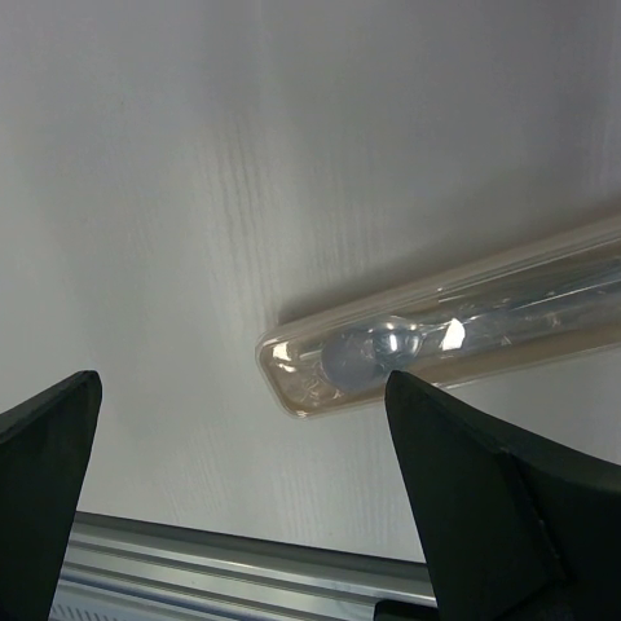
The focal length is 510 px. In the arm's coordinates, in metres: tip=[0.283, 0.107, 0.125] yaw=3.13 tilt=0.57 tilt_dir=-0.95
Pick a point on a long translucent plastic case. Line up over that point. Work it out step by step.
Long translucent plastic case: at (476, 324)
Going straight down, the gripper lands at: (327, 264)
Gap right in the picture ≈ 0.071 m
Gap up in the picture ≈ -0.016 m
Picture right, in the arm's axes = (cos(yaw), sin(yaw)) = (cos(3.13), sin(3.13)) = (-1.000, 0.012)
Picture up, in the arm's axes = (-sin(yaw), cos(yaw)) = (-0.012, -1.000)
Move = gap right * picture right + gap up * picture up = 0.071 * (-1.000, 0.012) + (-0.016) * (-0.012, -1.000) = (-0.071, 0.017) m
New position = tip + move = (0.283, 0.107) + (-0.071, 0.017) = (0.212, 0.124) m
Length of the move = sqrt((-0.071)^2 + 0.017^2) = 0.073 m
Lined up before moving (within 0.02 m)? 0.073 >= 0.02, so no
